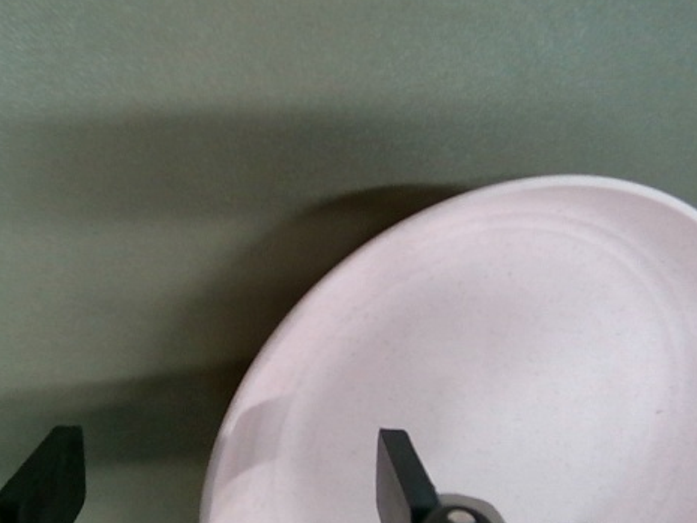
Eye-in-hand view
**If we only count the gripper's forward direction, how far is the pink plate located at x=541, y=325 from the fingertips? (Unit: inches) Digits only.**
1.4

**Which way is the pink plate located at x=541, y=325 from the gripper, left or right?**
right

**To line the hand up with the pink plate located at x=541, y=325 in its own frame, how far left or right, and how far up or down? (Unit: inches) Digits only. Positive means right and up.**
[4.1, 1.3]

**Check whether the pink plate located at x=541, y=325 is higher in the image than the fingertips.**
yes

